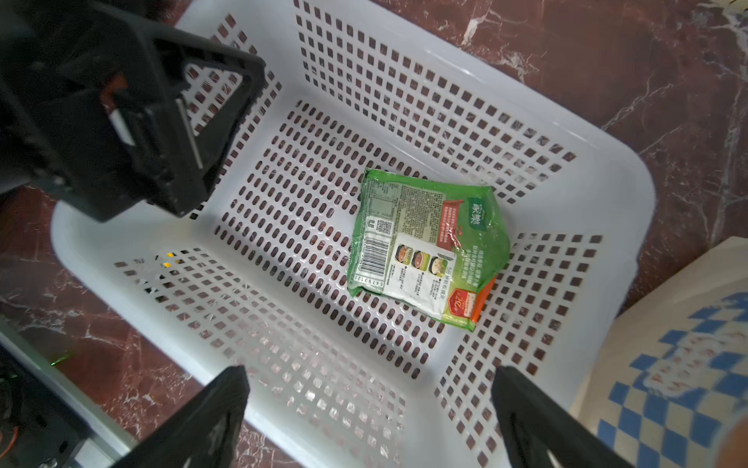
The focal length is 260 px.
Moving forward 0.068 m along where it's aimed, does the hand stay short of the packet?
Answer: Yes
Relative to the hand, does the packet fall on the left or right? Tell me briefly.
Answer: Going by the photo, right.
side-to-side offset of the white basket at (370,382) from fingertips
Give it in meters. Tell me briefly.
Answer: Approximately 0.001 m to the right.
Looking through the wrist camera, do I go up or down to face the white basket head-on? Tell me briefly.
Answer: In the picture, down.
I want to know how far the white basket is from the camera. Give it in meters. Answer in a sentence.
Answer: It's 0.235 m away.
